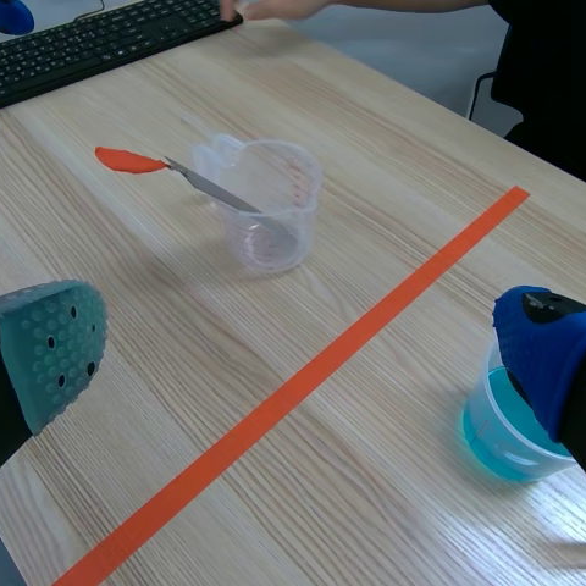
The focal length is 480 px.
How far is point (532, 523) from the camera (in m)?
0.321
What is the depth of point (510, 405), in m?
0.326
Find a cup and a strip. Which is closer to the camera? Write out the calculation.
Cup: at (276, 176), depth ~ 43.6 cm
Strip: at (119, 546), depth ~ 30.1 cm
Comparison: 30.1 < 43.6
Answer: strip
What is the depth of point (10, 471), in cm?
32.4
